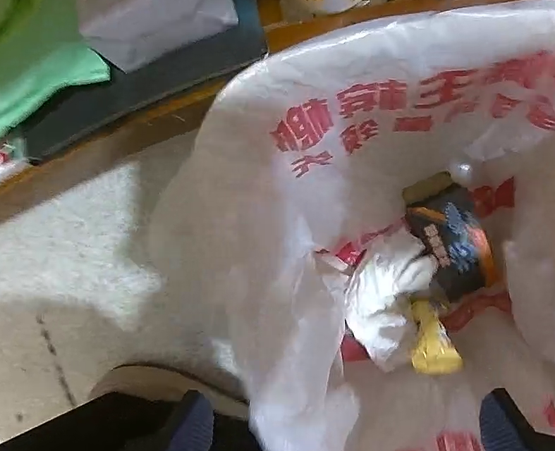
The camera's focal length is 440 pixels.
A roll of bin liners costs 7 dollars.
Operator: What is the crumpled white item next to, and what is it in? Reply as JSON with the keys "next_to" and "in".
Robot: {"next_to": "dark carton and yellow wrapper", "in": "white plastic bag with red printing"}
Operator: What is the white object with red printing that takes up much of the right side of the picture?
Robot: A plastic bag
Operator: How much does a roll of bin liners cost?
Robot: A roll of bin liners costs 7 dollars.
Operator: How far from the camera would you say the spot near (x=67, y=158) is in cm?
Robot: Its depth is about 23.7 cm.
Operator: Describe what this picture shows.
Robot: Seen from above, an open container on a pale floor holds a few pieces of rubbish, with part of a shoe at the bottom and a wooden edge at the top left.
Operator: Can you tell how far the yellow wrapper near (x=434, y=349) is from the camera in cm?
Robot: It's roughly 28.1 cm from the lens.
Operator: Okay, point (x=32, y=414) versus the crumpled white tissue near (x=386, y=300): which one's closer to the camera?
Robot: Looks like the crumpled white tissue near (x=386, y=300).
Operator: If you measured straight from the yellow wrapper near (x=434, y=349) to the crumpled white tissue near (x=386, y=300) with a ruler, what would you get in cm?
Robot: Close to 6.8 cm.
